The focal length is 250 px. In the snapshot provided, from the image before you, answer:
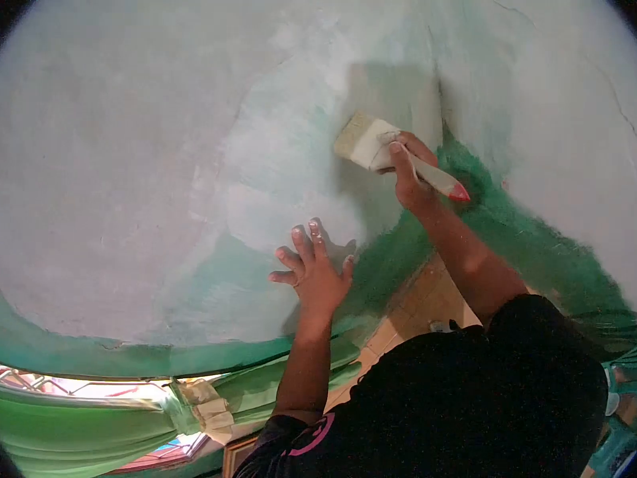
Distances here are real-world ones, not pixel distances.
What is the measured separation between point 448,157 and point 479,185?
149 millimetres

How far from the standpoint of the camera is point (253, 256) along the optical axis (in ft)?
1.101

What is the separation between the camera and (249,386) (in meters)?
0.449

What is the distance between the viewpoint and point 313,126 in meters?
0.284

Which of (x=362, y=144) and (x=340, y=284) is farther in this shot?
(x=340, y=284)

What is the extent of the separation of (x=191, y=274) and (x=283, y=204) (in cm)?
15.1

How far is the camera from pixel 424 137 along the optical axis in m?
0.535

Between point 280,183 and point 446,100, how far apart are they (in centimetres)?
46.7

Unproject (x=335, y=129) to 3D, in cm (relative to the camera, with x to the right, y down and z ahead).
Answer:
(2.3, -15.0, 31.2)

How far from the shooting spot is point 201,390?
35.2 cm

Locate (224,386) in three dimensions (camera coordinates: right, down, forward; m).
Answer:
(-0.196, 0.302, 0.414)

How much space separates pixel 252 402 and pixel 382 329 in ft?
3.650

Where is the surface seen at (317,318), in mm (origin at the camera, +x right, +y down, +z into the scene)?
(-2, 126, 377)

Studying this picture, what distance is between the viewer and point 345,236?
1.633 feet

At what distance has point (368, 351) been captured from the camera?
1301 millimetres

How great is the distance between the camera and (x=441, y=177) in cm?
26.1

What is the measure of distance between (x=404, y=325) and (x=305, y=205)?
1.234m

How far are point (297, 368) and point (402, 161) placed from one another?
34.8 cm

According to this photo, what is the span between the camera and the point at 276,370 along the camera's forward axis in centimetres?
51.2
